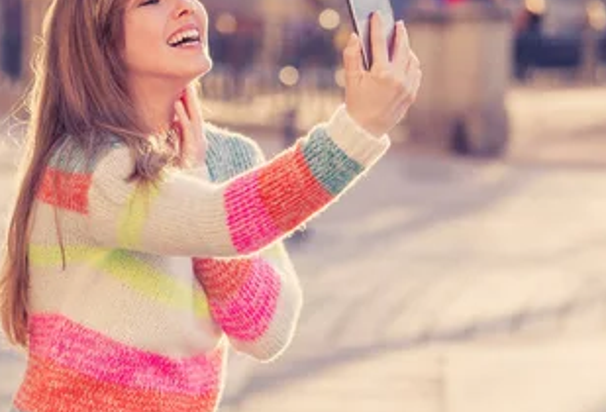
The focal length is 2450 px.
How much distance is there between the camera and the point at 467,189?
17997 mm

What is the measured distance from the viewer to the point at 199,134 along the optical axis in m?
3.70

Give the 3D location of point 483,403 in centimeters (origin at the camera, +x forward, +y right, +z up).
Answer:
(859, 63, -69)

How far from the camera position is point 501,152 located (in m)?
21.5

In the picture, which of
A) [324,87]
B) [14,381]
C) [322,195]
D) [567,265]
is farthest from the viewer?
[324,87]

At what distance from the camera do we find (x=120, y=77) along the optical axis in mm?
3564

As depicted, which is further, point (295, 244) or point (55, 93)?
point (295, 244)

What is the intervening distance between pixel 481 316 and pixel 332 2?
29.7 m

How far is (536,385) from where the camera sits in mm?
8991

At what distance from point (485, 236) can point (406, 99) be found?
36.8ft

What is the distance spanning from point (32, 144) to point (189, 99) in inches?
10.3

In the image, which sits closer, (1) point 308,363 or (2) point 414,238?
(1) point 308,363

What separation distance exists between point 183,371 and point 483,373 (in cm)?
572

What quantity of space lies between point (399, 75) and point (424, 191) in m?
14.4

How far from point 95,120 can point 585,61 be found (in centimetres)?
3598

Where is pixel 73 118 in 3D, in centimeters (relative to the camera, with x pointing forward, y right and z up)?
(354, -33, 13)

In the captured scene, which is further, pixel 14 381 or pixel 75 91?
pixel 14 381

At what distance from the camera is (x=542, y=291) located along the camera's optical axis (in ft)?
38.6

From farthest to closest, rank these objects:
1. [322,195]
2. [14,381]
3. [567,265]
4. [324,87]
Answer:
[324,87]
[567,265]
[14,381]
[322,195]

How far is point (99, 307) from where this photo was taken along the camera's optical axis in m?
3.56

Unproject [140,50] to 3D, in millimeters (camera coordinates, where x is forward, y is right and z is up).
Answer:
(3533, -235, 225)

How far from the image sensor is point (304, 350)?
978 cm

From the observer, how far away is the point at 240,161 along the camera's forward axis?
3.84 meters
